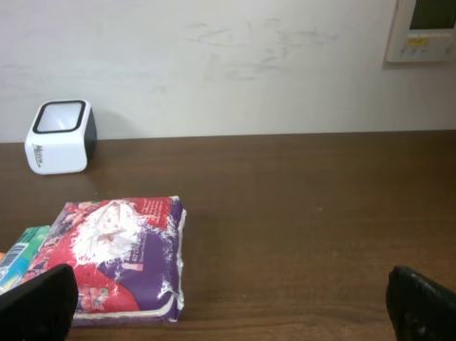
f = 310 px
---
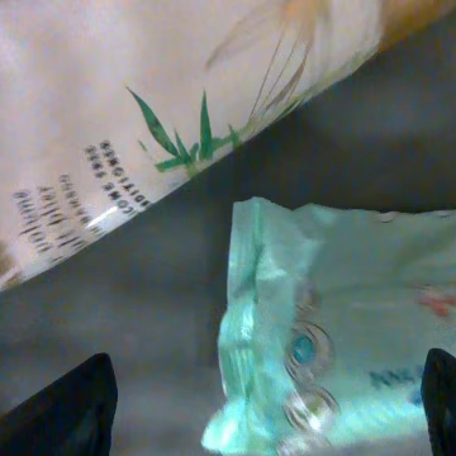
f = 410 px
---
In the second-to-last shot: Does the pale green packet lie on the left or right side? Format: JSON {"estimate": "left"}
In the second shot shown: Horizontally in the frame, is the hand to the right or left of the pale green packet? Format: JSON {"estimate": "left"}
